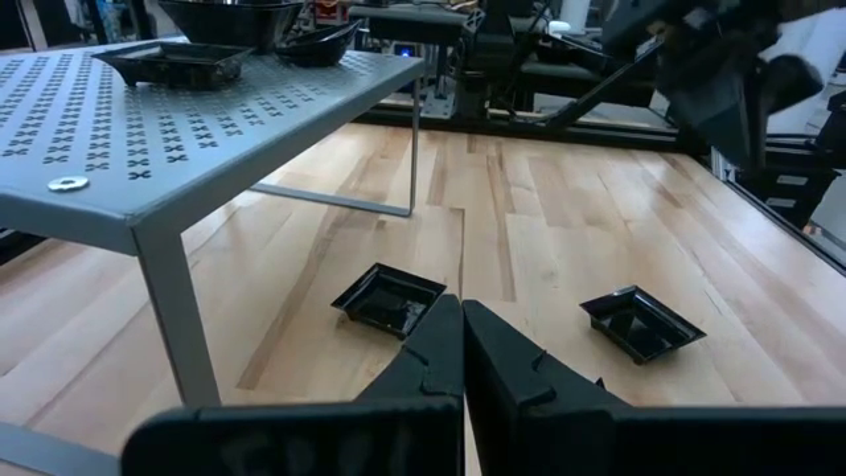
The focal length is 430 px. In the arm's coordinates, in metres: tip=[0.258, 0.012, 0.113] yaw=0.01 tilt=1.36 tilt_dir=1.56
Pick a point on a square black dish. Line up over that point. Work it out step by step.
Square black dish: pixel (639, 323)
Going straight down, the gripper lands: below the picture
Error right in the picture ≈ 0.159 m
Error up in the picture ≈ 0.155 m
Picture right, in the arm's axes = (cos(yaw), sin(yaw)) = (cos(0.01), sin(0.01)) = (1.000, 0.010)
Picture up, in the arm's axes = (-sin(yaw), cos(yaw)) = (-0.010, 1.000)
Move = error right · picture right + error up · picture up = 0.159 · (1.000, 0.010) + 0.155 · (-0.010, 1.000) = (0.157, 0.157) m
Target = tip + move = (0.258, 0.012) + (0.157, 0.157) = (0.415, 0.169) m
Distance to move = √(0.157² + 0.157²) = 0.222 m
Lined up before moving (within 0.02 m)? 0.222 ≥ 0.02, so no
